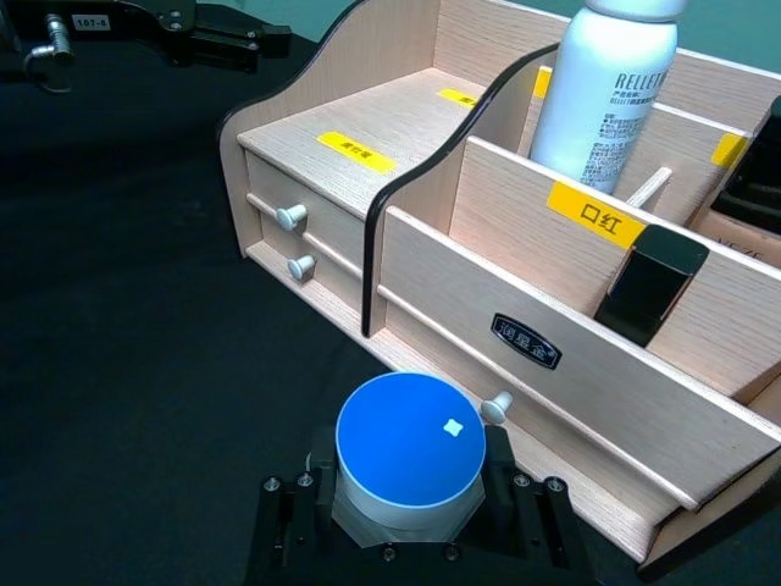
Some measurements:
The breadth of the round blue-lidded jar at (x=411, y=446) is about 0.05 metres.
